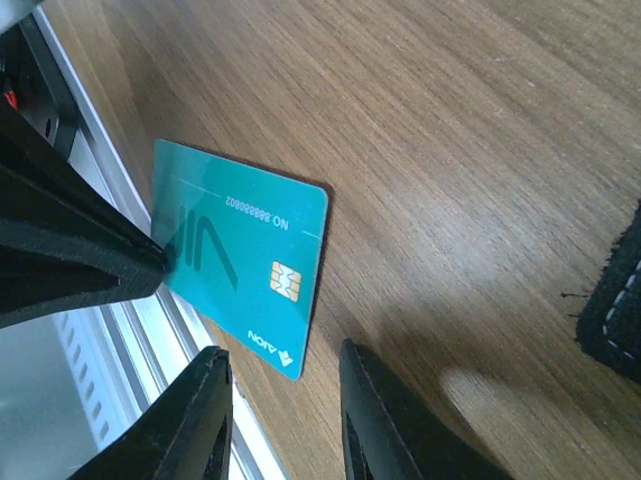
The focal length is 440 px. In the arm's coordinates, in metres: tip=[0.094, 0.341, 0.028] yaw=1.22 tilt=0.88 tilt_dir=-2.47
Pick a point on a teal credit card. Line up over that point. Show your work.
Teal credit card: pixel (239, 227)
Going straight down, the gripper lands at: (339, 348)
Offset right in the image ≈ -0.035 m
Offset up in the image ≈ 0.029 m
Image right, in the arm's axes = (cos(yaw), sin(yaw)) = (cos(1.22), sin(1.22)) = (0.344, 0.939)
Image up, in the arm's axes = (-sin(yaw), cos(yaw)) = (-0.939, 0.344)
Move = offset right · image right + offset up · image up = -0.035 · (0.344, 0.939) + 0.029 · (-0.939, 0.344) = (-0.039, -0.023) m
Goal = tip + move = (0.094, 0.341) + (-0.039, -0.023) = (0.055, 0.318) m
Length of the move = √((-0.039)² + (-0.023)²) = 0.045 m
Lined up before the move (within 0.02 m)? 0.045 ≥ 0.02, so no
